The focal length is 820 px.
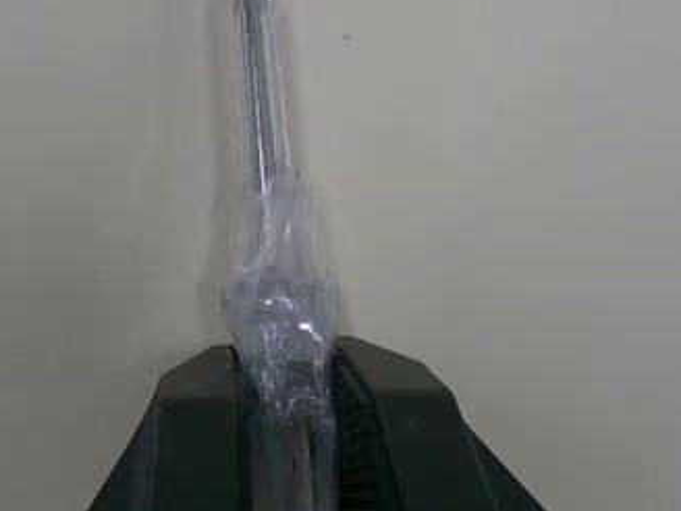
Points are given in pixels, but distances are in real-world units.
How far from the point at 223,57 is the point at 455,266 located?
4.3cm

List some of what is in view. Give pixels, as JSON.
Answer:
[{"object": "clear-handled screwdriver", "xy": [266, 198]}]

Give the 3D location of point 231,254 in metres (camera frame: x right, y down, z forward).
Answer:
(-0.015, 0.000, 0.107)

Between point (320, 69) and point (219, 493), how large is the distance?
0.067 meters

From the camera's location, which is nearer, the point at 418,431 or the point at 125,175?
the point at 418,431

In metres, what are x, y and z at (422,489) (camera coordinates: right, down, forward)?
(0.006, 0.019, 0.067)

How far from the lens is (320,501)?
0.291ft

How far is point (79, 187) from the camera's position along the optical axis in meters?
0.108

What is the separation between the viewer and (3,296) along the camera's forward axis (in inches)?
4.07

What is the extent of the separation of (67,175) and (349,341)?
0.152 feet

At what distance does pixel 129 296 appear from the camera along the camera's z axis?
0.105 meters

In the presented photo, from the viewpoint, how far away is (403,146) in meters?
0.113

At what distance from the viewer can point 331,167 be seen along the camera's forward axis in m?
0.111

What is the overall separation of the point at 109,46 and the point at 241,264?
0.128 feet

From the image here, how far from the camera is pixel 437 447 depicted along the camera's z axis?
7.1 cm

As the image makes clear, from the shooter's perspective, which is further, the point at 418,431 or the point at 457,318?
the point at 457,318

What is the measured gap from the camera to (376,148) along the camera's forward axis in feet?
0.369
